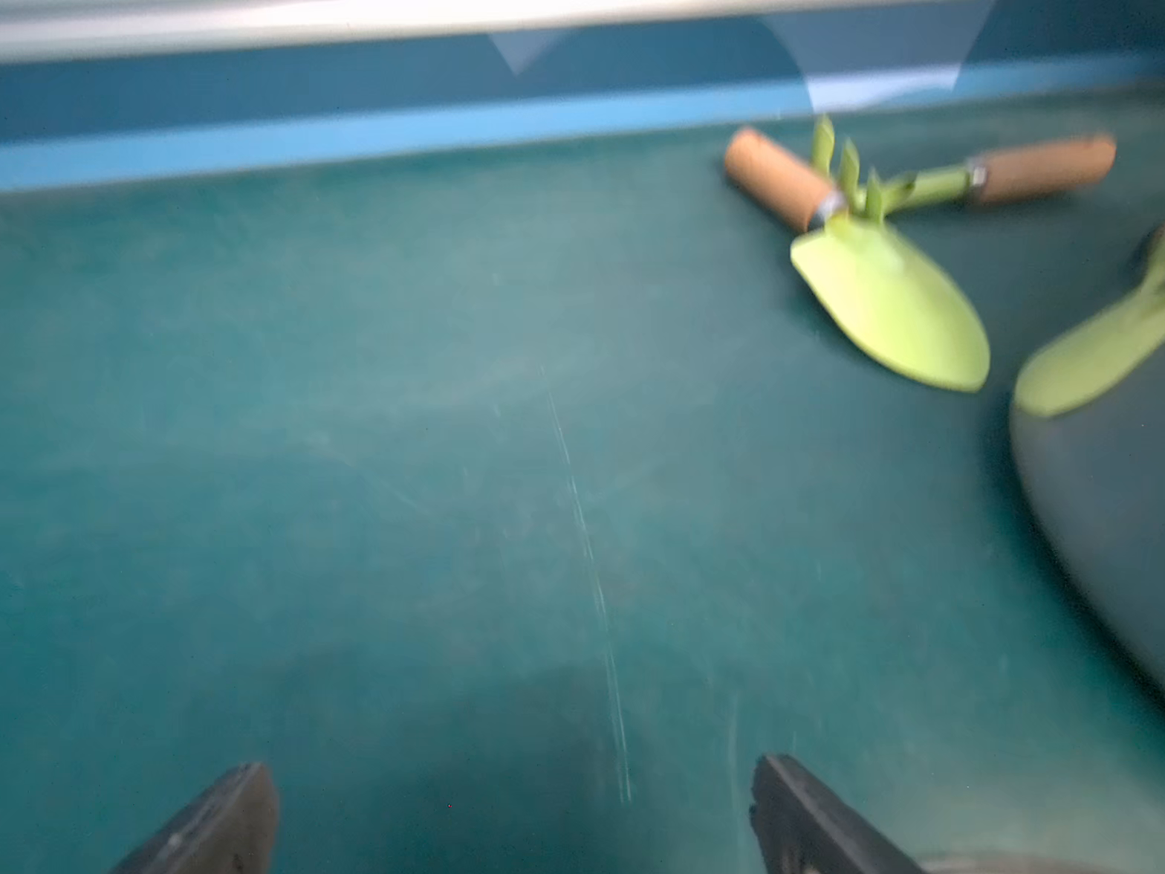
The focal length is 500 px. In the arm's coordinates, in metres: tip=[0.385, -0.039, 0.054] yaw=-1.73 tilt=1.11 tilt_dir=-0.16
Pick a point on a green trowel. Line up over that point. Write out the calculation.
Green trowel: at (887, 292)
Where the gripper would land: (517, 777)
Offset right in the image ≈ 0.172 m
Offset up in the image ≈ 0.179 m
Image right, in the arm's axes = (cos(yaw), sin(yaw)) = (cos(-1.73), sin(-1.73)) = (-0.159, -0.987)
Image up, in the arm's axes = (-sin(yaw), cos(yaw)) = (0.987, -0.159)
Move = offset right * image right + offset up * image up = 0.172 * (-0.159, -0.987) + 0.179 * (0.987, -0.159) = (0.149, -0.198) m
Target = tip + move = (0.385, -0.039) + (0.149, -0.198) = (0.534, -0.237) m
Distance to move = sqrt(0.149^2 + (-0.198)^2) = 0.248 m
Lined up already (within 0.02 m)? 0.248 >= 0.02, so no
